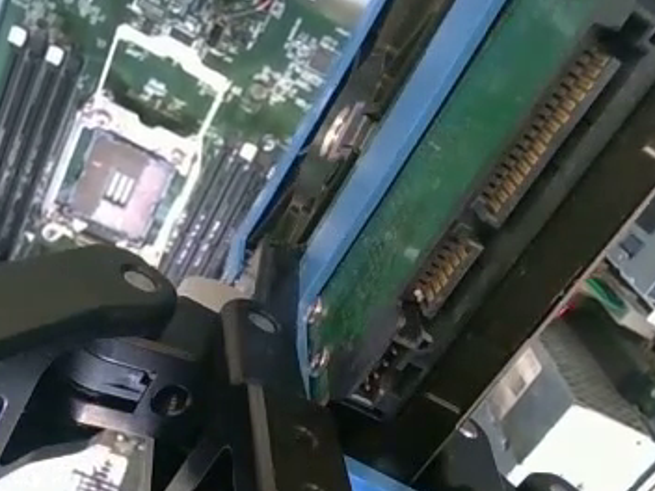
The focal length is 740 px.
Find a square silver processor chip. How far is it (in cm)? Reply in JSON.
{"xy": [123, 181], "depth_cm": 44.4}
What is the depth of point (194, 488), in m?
0.095
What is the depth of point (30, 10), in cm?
39.7
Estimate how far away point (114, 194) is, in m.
0.448
